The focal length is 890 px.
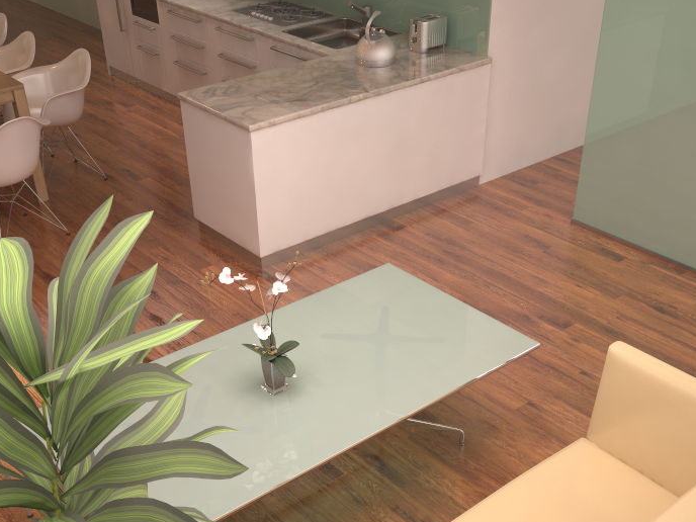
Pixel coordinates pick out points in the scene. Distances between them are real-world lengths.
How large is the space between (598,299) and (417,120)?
1.66 meters

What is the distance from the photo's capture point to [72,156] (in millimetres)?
6981

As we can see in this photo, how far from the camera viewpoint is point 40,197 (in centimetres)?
634

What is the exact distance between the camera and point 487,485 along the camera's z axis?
3722 millimetres

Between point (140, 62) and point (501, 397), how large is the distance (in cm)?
546

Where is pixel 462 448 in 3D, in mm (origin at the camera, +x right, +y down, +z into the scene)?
(516, 838, 3938)

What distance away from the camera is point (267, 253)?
542cm

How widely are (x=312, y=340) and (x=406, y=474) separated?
0.72 m

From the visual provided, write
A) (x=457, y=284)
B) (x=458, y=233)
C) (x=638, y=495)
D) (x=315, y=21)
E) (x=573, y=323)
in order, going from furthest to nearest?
(x=315, y=21) > (x=458, y=233) > (x=457, y=284) > (x=573, y=323) > (x=638, y=495)

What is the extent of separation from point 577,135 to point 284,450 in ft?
15.6

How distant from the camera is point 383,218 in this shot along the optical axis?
236 inches

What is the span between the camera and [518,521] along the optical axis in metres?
2.95

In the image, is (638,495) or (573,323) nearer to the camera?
(638,495)

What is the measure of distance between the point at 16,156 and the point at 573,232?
137 inches

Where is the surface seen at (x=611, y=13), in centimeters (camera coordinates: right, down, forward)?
(150, -139, 533)

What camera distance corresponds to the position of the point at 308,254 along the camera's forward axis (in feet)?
18.4

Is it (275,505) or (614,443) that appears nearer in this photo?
(614,443)

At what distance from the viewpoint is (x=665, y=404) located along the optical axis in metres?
3.07

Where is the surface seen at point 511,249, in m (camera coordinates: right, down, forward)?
(1.02, -0.07, 5.65)

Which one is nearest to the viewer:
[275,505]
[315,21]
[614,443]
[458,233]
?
[614,443]

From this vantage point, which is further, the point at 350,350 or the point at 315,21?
the point at 315,21

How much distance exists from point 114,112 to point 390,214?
319cm

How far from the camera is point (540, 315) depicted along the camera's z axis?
16.2 feet
